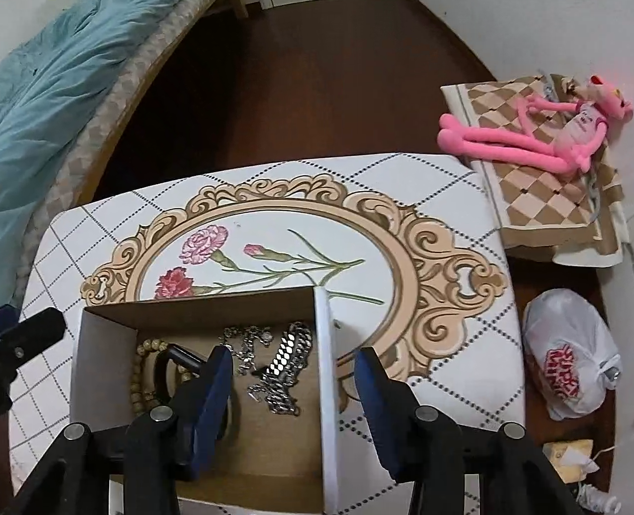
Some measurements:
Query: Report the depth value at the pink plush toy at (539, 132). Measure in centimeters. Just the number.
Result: 54.0
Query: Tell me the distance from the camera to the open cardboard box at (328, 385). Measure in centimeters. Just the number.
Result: 13.5
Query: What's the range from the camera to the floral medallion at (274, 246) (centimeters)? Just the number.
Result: 25.3
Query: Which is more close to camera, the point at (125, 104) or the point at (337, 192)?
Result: point at (337, 192)
